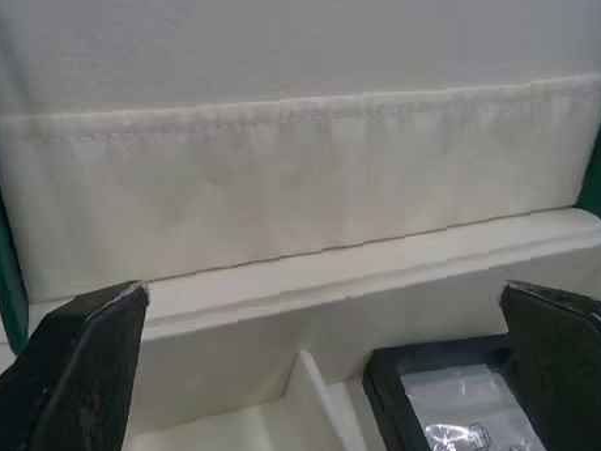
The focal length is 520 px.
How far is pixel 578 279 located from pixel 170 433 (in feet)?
0.55

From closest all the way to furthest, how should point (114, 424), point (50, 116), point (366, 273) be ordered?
point (114, 424), point (50, 116), point (366, 273)

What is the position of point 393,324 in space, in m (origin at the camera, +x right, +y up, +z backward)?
(0.033, -0.035, -0.184)

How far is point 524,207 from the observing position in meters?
0.21

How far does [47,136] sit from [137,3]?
0.130 ft

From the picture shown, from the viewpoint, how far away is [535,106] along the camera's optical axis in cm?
19.4

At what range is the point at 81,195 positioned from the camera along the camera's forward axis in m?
0.14

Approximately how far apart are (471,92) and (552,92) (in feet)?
0.13

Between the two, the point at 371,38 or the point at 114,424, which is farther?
the point at 371,38

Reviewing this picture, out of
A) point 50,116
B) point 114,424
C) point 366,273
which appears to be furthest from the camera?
point 366,273

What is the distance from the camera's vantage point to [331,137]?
0.16m

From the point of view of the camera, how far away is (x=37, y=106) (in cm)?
12.5

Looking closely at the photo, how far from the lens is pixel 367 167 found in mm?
173

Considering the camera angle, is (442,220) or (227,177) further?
(442,220)

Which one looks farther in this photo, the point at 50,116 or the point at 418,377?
the point at 418,377

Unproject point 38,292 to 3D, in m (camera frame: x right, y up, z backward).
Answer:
(-0.074, -0.019, -0.142)

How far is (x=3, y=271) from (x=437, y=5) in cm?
14.3

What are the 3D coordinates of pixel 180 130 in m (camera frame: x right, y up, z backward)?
(-0.033, 0.026, -0.141)

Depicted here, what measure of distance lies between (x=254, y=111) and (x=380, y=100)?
42 mm

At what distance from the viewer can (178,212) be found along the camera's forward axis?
0.15 m

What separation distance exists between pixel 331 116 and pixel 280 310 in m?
0.06

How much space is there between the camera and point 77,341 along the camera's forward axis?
2.66 inches

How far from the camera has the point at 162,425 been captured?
0.17 metres
